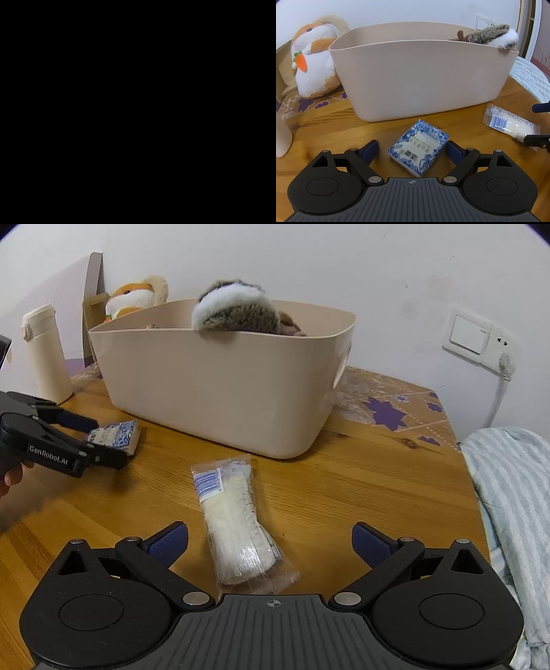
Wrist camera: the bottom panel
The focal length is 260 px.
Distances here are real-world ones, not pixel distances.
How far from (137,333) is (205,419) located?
10.3 cm

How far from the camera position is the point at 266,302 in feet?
0.48

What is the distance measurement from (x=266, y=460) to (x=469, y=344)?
424 mm

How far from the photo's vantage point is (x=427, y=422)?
12.48 inches

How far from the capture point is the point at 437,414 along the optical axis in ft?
1.11

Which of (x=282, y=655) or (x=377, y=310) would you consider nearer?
(x=282, y=655)

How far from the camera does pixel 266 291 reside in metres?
0.40

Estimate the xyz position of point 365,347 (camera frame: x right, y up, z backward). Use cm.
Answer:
(16.6, 21.4, -41.2)

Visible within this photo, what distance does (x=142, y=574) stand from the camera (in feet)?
0.21

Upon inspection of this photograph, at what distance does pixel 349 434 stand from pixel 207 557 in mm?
200

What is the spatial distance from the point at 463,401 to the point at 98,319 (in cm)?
85.0

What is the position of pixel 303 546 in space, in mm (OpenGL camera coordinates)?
(20, -59, -176)

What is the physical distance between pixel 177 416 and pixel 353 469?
18.1cm

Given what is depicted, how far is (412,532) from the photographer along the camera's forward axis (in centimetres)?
18.5

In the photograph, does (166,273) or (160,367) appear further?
(166,273)

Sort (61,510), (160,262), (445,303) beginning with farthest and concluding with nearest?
(160,262), (445,303), (61,510)

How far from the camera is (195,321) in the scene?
0.15 metres

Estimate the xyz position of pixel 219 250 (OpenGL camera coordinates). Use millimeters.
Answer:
(-105, 410, -353)

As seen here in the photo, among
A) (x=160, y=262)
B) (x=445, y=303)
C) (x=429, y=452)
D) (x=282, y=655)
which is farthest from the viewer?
(x=160, y=262)

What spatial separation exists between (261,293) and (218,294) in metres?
0.03

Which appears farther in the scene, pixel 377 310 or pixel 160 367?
pixel 377 310

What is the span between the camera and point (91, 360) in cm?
49.7

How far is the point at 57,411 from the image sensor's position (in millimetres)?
206
